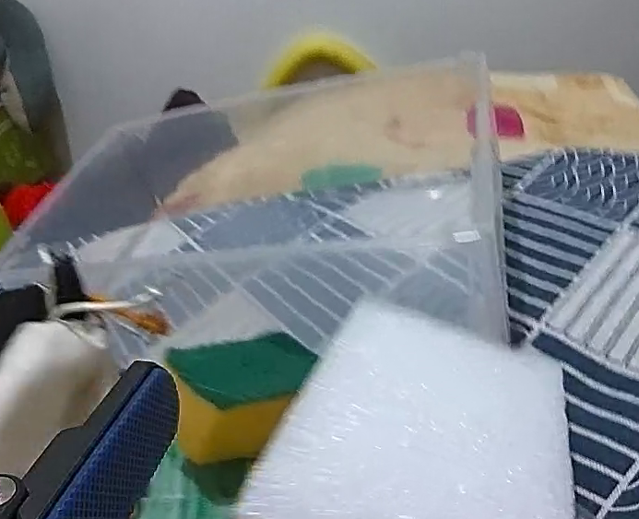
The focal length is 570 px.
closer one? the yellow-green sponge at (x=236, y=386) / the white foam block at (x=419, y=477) white foam block
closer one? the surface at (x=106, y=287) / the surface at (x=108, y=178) surface at (x=106, y=287)
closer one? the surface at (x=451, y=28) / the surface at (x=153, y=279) surface at (x=153, y=279)
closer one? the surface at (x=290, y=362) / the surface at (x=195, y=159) surface at (x=290, y=362)
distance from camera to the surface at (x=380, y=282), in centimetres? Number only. 20.3
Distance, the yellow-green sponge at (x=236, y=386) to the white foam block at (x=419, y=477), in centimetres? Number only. 7.9
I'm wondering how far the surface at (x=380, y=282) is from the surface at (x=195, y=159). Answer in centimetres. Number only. 21.5
